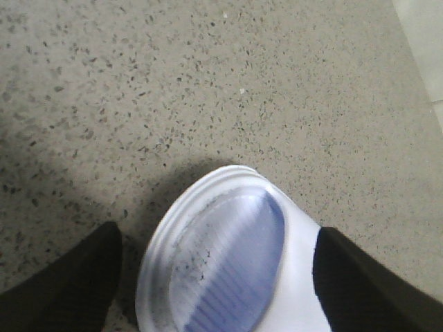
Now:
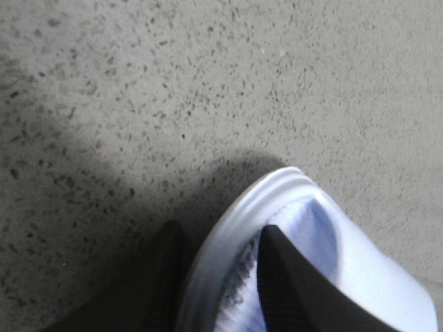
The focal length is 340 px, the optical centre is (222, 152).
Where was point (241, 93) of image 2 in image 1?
[211, 126]
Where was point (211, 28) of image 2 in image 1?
[180, 79]
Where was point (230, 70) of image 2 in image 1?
[199, 109]
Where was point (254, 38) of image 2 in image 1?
[216, 82]
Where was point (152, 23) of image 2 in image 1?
[132, 80]
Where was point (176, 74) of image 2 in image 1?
[154, 116]
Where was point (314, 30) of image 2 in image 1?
[269, 70]
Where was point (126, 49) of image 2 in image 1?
[113, 102]
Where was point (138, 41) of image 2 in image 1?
[122, 94]
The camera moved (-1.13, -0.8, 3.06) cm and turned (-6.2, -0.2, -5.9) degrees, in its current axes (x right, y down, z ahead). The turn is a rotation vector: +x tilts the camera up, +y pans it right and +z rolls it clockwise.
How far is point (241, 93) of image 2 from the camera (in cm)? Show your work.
In image 1: (211, 126)
Lens distortion: small
With the camera's turn undone = (211, 126) rotated by (6.2, 0.2, 5.9) degrees = (217, 88)
Parallax in x = 217 - 241 = -24 px
Pixels from centre = 217 - 222 = -5 px
Depth = (focal length * move right - pixels from centre * move ahead) / parallax = (340 * (-1.13) - (-5) * 3.06) / (-24) = (-384.2 - (-15.3)) / (-24) = -368.9 / (-24) = 15.4 cm
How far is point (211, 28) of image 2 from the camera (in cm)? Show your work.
In image 1: (180, 79)
Lens distortion: small
With the camera's turn undone = (180, 79) rotated by (6.2, 0.2, 5.9) degrees = (190, 35)
Parallax in x = 190 - 211 = -21 px
Pixels from centre = 190 - 222 = -32 px
Depth = (focal length * move right - pixels from centre * move ahead) / parallax = (340 * (-1.13) - (-32) * 3.06) / (-21) = (-384.2 - (-97.92)) / (-21) = -286.28 / (-21) = 13.6 cm
